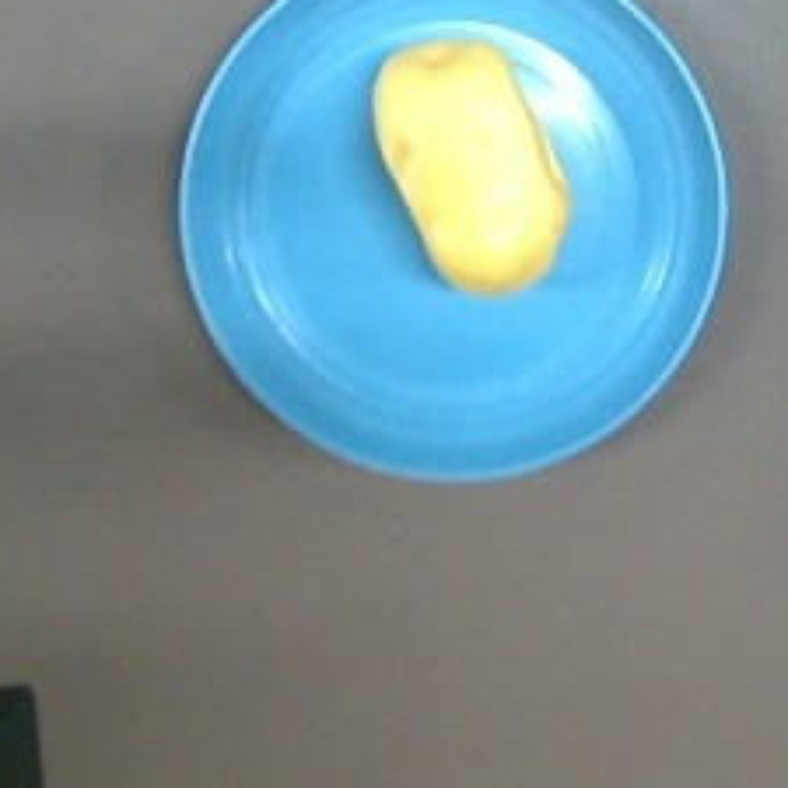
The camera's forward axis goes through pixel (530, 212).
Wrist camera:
how far is the yellow potato from the camera along each axis (x right, y down, z forward)? give three numbers in mm.
(-21, -17, 478)
